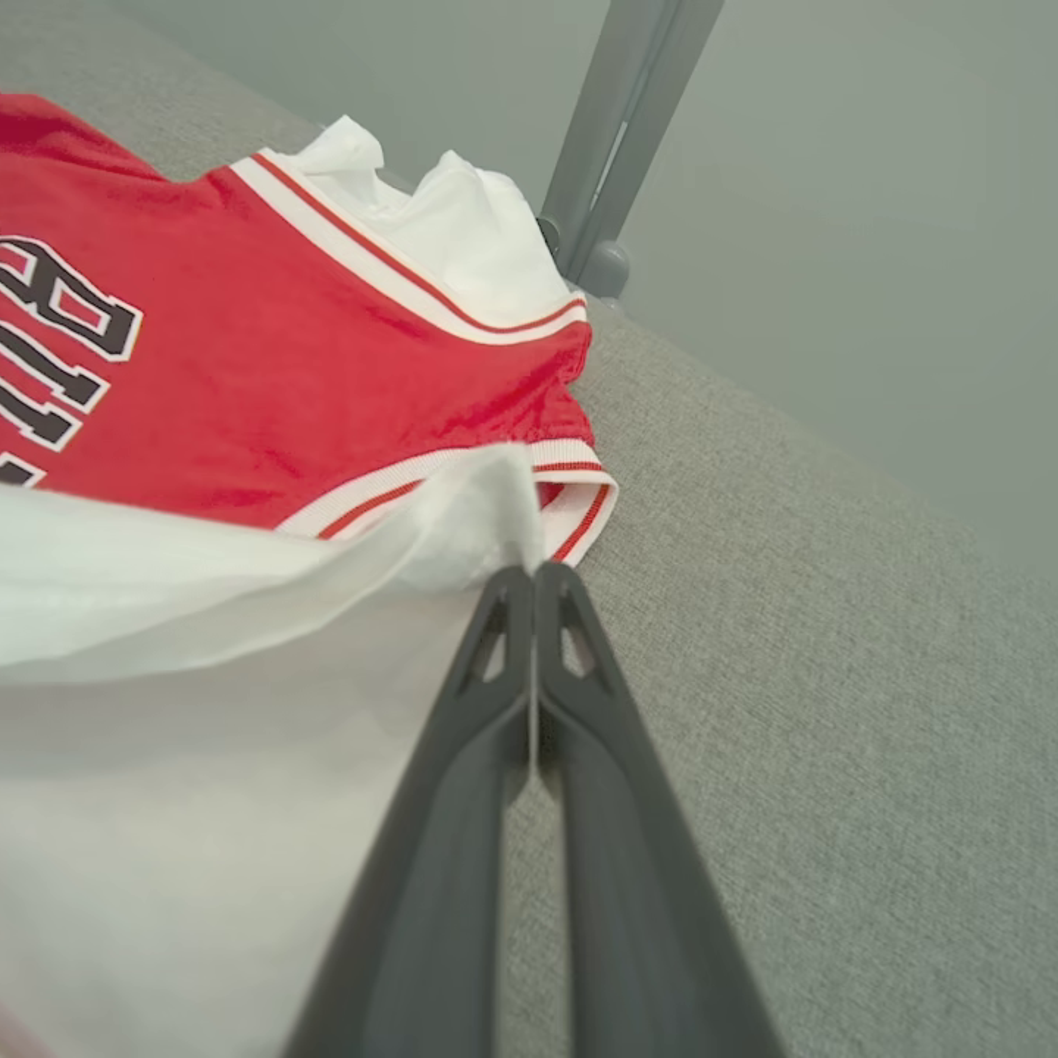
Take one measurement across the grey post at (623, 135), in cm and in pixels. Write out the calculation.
Physical span ~ 7.4 cm
Endpoints: (571, 117), (657, 148)
Apparent span = sqrt((657 - 571)**2 + (148 - 117)**2) = 91 px
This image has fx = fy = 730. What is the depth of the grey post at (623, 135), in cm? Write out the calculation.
Depth = focal length * physical span / apparent span = 730 * 7.4 / 91 = 59.4 cm
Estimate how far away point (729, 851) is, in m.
0.187
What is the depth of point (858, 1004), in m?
0.176
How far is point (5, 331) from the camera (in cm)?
19.9
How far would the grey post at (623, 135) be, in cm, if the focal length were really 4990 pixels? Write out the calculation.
Depth = focal length * physical span / apparent span = 4990 * 7.4 / 91 = 405.8 cm
